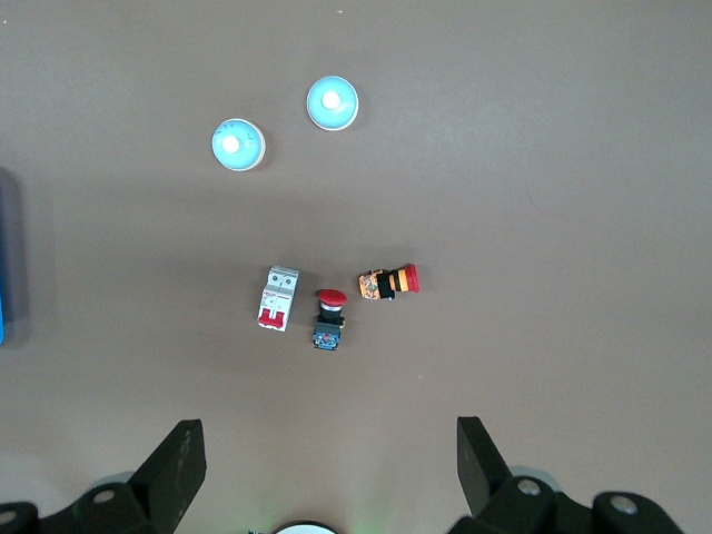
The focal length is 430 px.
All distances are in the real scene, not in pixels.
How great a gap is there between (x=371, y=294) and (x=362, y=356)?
0.347 feet

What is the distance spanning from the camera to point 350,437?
0.656m

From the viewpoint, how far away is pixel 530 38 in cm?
51.5

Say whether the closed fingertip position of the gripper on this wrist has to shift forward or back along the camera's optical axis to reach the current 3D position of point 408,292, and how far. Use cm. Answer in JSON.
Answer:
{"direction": "forward", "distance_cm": 43.2}

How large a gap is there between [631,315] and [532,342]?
14.2 cm

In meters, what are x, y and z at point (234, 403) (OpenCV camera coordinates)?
(-0.187, 0.202, 0.644)

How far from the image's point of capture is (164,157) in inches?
21.92

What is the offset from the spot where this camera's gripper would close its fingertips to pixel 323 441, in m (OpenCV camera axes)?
(-0.044, 0.204, 0.494)

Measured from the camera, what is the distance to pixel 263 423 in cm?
65.2

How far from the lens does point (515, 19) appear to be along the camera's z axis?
20.10 inches

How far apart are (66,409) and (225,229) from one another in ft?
1.267

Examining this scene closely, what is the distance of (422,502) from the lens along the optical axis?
0.685 m

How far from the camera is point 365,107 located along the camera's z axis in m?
0.538

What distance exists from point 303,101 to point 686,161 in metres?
0.497

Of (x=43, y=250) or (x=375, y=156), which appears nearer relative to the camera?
(x=375, y=156)

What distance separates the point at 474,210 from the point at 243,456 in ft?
1.664

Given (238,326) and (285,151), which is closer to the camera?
(285,151)

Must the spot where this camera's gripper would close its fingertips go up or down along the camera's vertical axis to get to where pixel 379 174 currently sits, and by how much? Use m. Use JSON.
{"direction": "up", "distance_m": 0.182}

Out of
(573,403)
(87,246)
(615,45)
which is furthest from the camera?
(573,403)

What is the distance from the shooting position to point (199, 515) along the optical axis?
69.7 cm

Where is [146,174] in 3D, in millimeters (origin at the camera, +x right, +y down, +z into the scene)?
(-279, -124, 562)

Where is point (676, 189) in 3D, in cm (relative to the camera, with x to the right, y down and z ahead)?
(41.6, -10.3, 55.7)

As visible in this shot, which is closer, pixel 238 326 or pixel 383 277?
pixel 383 277

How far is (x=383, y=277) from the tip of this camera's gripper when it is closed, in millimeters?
409

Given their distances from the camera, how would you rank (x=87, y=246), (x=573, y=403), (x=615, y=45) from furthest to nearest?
1. (x=573, y=403)
2. (x=87, y=246)
3. (x=615, y=45)

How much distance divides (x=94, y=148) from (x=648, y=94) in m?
0.706

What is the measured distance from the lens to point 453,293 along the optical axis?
0.596 meters
